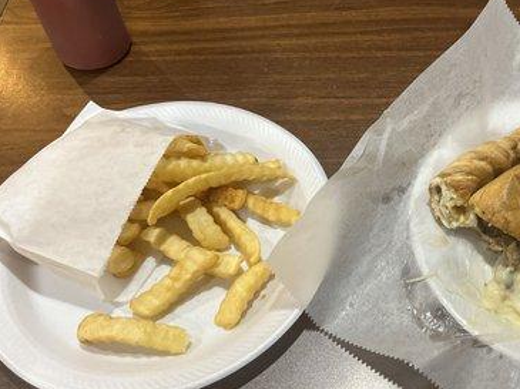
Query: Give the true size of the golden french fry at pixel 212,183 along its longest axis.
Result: That's around 8.7 cm.
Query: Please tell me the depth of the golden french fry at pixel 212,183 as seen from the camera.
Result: Approximately 59.1 cm.
